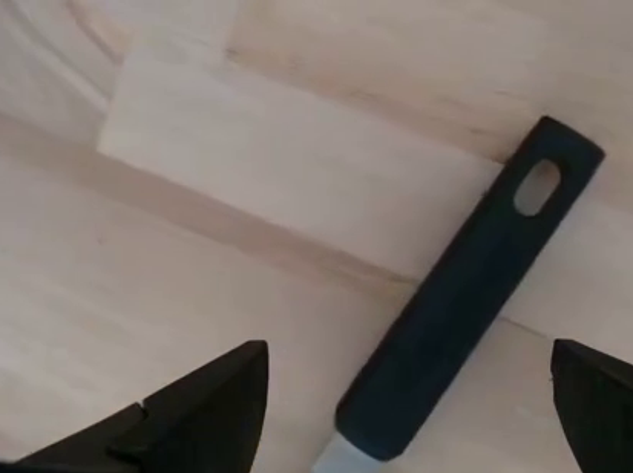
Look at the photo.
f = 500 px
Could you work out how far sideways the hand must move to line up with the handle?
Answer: right 1.9 cm
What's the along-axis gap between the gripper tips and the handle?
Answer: 4.4 cm
